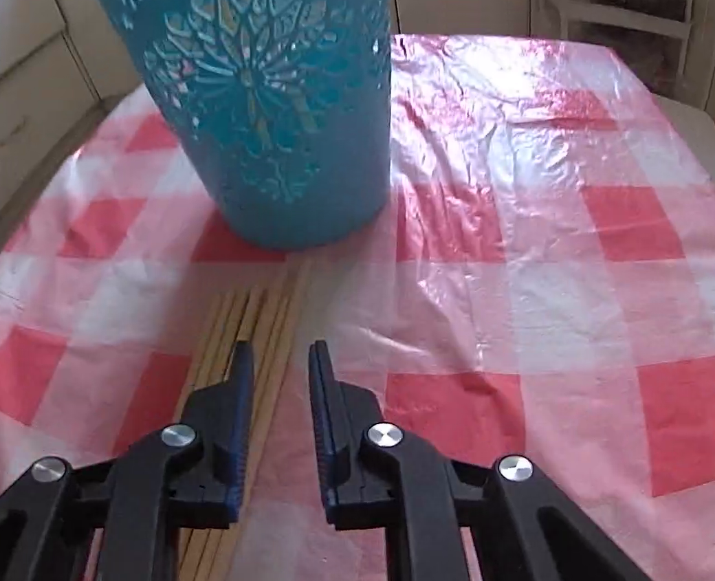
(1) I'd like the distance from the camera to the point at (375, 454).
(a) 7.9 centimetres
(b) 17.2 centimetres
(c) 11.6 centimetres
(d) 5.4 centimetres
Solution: a
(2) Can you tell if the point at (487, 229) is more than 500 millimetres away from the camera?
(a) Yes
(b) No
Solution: b
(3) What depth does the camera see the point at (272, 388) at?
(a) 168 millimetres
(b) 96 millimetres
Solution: a
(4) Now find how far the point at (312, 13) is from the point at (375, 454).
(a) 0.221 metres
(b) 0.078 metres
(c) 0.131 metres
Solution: c
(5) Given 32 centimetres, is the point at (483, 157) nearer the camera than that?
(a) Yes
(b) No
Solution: a
